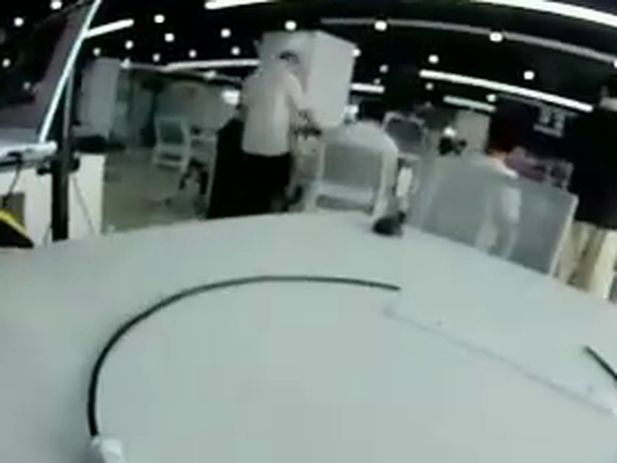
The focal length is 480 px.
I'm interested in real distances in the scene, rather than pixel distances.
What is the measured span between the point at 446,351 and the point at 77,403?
36.8cm

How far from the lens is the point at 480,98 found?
5351mm

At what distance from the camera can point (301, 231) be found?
3.124ft

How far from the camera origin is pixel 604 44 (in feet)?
14.139

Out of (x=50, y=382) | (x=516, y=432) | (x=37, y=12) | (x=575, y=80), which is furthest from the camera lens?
(x=575, y=80)

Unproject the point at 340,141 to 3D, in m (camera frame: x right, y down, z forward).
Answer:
(0.195, -0.568, 2.951)

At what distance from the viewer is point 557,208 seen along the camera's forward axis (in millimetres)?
1114

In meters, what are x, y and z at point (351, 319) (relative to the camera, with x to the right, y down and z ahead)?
(0.049, 0.099, 0.533)

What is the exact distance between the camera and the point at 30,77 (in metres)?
0.698

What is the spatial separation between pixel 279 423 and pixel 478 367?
248 mm

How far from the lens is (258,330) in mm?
461

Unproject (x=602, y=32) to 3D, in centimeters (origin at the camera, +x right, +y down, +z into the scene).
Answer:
(303.8, -232.4, 410.5)

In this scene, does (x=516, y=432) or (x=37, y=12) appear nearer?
(x=516, y=432)

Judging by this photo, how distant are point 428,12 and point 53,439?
5.540m

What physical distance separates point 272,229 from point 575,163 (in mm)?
2083

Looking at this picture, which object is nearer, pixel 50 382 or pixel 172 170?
pixel 50 382

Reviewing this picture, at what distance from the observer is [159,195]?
473.1 centimetres

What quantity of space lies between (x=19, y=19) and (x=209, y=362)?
574.2cm

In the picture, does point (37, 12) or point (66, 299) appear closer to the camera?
point (66, 299)

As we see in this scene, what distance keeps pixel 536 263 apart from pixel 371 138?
1934 mm

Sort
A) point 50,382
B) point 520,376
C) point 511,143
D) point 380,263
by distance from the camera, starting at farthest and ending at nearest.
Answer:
point 511,143, point 380,263, point 520,376, point 50,382

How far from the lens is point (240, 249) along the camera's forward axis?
752mm

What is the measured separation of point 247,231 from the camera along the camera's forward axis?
0.879 m
